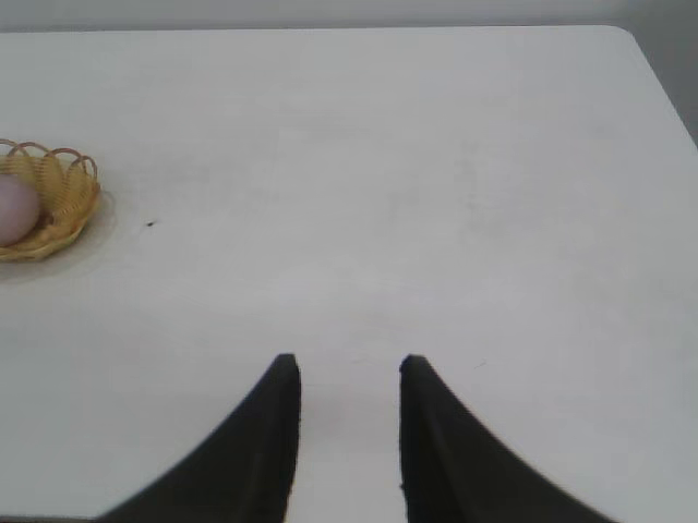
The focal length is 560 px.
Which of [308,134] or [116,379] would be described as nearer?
[116,379]

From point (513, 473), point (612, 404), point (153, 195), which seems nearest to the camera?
point (513, 473)

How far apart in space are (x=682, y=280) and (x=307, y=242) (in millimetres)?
280

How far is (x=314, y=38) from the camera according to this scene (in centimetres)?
65.1

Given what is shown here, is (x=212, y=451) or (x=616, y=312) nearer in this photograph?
(x=212, y=451)

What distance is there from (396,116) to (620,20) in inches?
12.58

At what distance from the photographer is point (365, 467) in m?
0.329

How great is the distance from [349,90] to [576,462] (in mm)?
408

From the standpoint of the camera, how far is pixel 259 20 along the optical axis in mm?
682

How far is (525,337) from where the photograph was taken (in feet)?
1.255

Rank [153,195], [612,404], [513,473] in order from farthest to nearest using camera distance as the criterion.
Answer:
[153,195] → [612,404] → [513,473]

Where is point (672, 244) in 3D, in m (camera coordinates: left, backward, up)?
(-0.245, -0.433, 0.004)

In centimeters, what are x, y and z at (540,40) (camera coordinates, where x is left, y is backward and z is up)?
(-21.0, -63.1, 23.4)

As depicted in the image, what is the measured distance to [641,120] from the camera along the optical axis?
53.3cm

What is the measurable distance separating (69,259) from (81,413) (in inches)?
5.47

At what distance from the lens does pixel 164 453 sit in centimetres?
34.0

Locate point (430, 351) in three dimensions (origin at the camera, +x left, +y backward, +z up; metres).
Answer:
(-0.052, -0.378, -0.069)

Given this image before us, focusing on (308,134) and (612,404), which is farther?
(308,134)

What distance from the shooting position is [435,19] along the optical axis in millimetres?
674

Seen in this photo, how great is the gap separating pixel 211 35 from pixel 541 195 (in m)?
0.432

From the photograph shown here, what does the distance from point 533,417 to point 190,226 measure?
11.78 inches

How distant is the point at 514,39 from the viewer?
2.083 ft

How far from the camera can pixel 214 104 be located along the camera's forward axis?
57.6 centimetres
